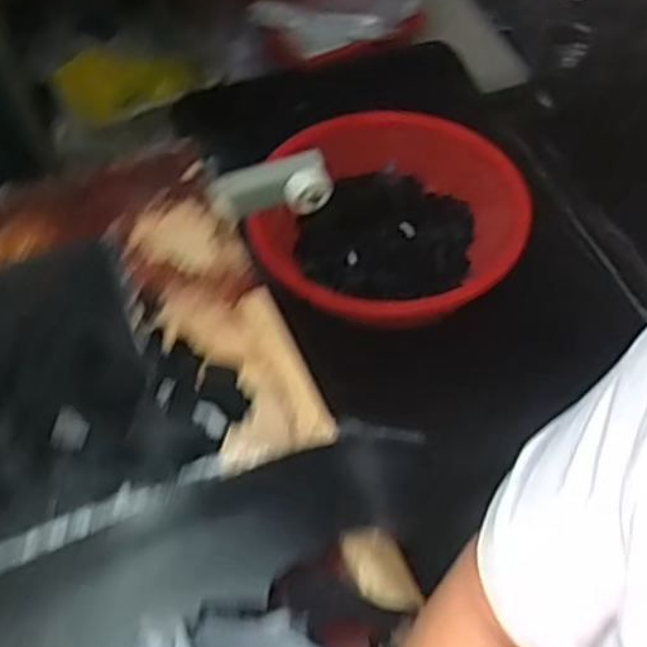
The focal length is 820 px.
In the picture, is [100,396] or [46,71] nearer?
[100,396]

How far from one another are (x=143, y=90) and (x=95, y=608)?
1.442 metres

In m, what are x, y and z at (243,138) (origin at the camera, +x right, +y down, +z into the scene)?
(-0.157, -0.361, 1.590)

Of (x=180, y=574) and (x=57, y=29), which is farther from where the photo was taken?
(x=57, y=29)

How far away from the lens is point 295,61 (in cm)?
183.9

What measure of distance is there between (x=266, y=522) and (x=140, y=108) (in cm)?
143.3

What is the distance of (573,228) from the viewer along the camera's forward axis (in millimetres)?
1324

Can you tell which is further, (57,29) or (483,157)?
(57,29)

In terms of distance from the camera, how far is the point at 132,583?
1.755 feet

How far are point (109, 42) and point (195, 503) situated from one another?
1.347m

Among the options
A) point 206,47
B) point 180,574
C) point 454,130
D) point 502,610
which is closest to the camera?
point 502,610

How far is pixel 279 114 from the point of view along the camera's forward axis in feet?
5.290

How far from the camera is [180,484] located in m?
0.568

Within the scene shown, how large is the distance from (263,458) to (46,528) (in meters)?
0.152

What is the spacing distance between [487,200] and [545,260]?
0.482 ft

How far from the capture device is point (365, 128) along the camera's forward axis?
1.258m

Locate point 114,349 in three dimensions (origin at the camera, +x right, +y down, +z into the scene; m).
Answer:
(-0.170, 0.021, 0.668)

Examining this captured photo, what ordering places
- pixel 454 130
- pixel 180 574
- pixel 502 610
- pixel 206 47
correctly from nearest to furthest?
pixel 502 610 → pixel 180 574 → pixel 454 130 → pixel 206 47

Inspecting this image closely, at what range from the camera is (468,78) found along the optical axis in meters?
1.829

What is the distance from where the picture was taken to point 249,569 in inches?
21.22

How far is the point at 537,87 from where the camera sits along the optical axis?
6.520ft

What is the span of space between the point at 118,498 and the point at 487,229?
864mm

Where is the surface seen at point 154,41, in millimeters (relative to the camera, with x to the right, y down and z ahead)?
(-352, -590, 1690)
